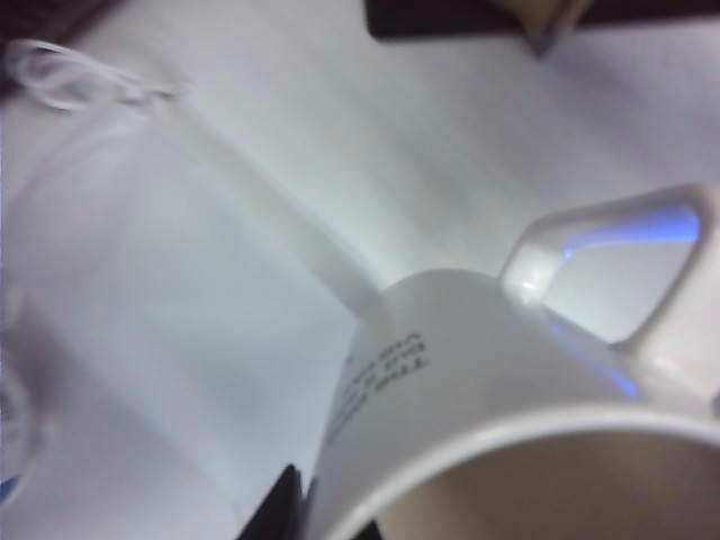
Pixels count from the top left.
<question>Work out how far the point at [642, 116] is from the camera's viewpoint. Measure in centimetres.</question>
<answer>28.7 centimetres or so.</answer>
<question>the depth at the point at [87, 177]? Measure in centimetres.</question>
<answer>24.2 centimetres from the camera.</answer>
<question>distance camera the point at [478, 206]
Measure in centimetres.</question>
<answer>Roughly 27.2 centimetres.</answer>
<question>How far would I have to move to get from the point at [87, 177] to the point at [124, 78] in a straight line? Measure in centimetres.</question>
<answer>Close to 5.7 centimetres.</answer>
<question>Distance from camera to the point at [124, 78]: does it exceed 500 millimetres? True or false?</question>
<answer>false</answer>
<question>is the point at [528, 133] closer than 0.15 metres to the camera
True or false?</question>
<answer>false</answer>
